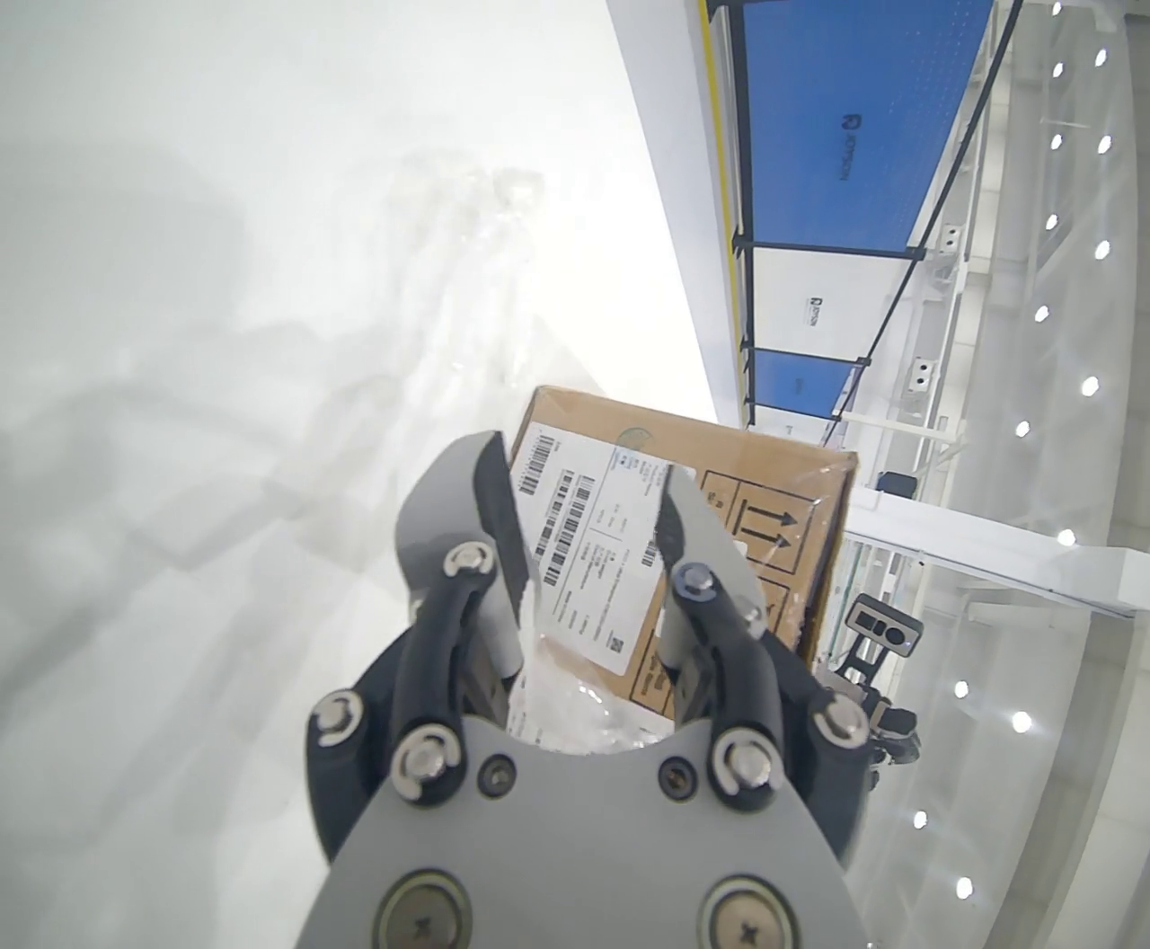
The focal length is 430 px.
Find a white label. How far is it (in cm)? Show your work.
Position in the image: (588, 499)
Endpoints: (554, 636), (608, 443)
Size in the image = sqrt((608 - 554)^2 + (636 - 443)^2) = 200 px
True size ≈ 9.9 cm
Depth = focal length * true size / size in the image = 430 * 9.9 / 200 = 21.3 cm
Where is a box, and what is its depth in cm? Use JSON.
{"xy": [588, 459], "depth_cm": 22.1}
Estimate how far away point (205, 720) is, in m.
0.130
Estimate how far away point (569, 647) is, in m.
0.203
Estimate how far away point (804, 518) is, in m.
0.181
